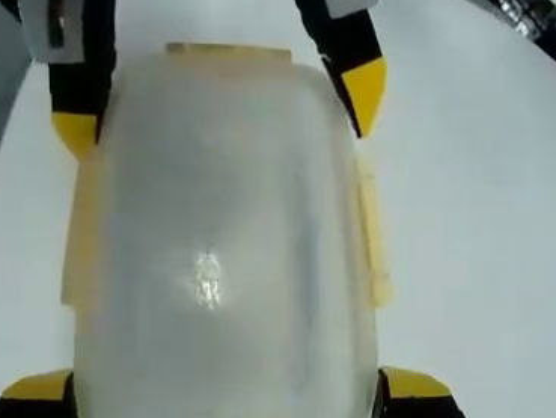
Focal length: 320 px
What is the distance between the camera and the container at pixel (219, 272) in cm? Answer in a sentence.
The z-distance from the camera to the container at pixel (219, 272) is 12.8 centimeters.
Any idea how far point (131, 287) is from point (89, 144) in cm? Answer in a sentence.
The segment joining point (131, 287) and point (89, 144) has a length of 6.8 centimeters.
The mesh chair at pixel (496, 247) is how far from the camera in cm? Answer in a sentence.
I can't see the mesh chair here.
